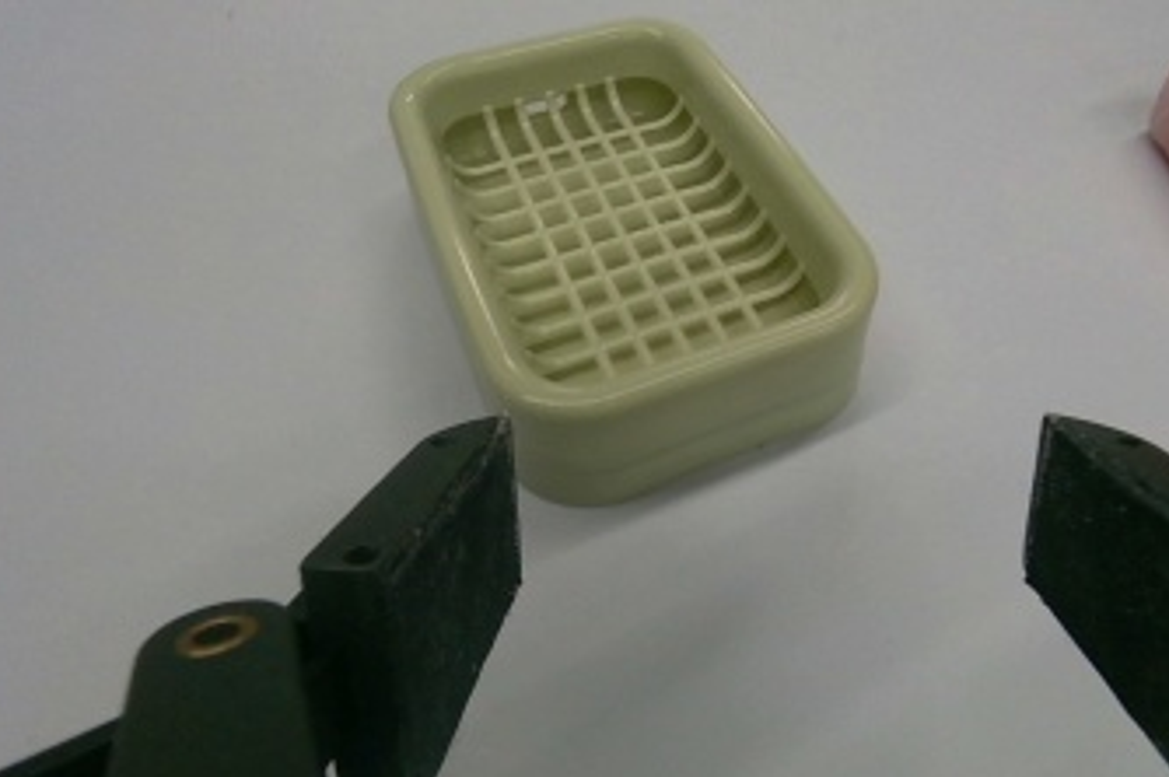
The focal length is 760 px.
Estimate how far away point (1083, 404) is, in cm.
17.9
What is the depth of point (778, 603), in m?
0.151
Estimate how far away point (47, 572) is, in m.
0.151
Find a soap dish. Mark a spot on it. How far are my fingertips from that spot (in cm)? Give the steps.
Where the fingertips would meet: at (758, 470), depth ≈ 11.4 cm
Soap dish: at (659, 274), depth ≈ 18.1 cm
Ahead = object depth - fingertip depth = 18.1 - 11.4 = 6.7 cm
Right of the fingertips ≈ -1.8 cm
Down from the fingertips ≈ -4.2 cm
Distance = sqrt(ahead^2 + right^2 + down^2) = sqrt(6.7^2 + (-1.8)^2 + (-4.2)^2) = 8.1 cm
